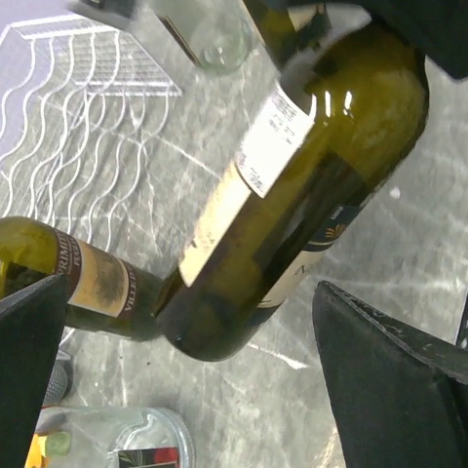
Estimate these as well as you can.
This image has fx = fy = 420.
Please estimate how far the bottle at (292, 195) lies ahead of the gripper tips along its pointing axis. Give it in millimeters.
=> 61 mm.
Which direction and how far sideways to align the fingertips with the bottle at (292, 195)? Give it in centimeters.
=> Right 4.6 cm.
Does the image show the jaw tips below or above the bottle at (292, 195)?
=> Below.
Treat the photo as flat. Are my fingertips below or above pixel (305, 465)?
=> Above.
